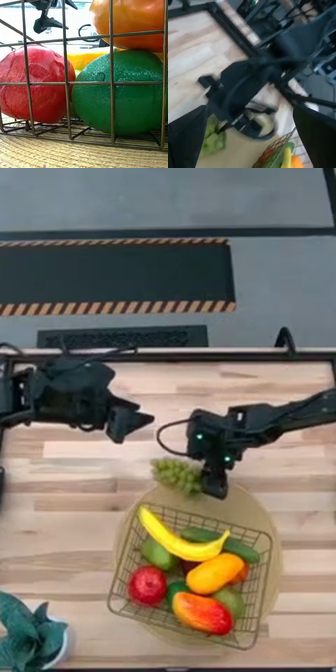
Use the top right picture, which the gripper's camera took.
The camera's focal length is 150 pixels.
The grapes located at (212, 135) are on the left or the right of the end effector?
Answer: Left.
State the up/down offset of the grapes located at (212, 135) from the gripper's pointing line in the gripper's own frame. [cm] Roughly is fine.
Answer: Down 17 centimeters.
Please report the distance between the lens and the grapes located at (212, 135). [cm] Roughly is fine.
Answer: Approximately 35 centimeters.
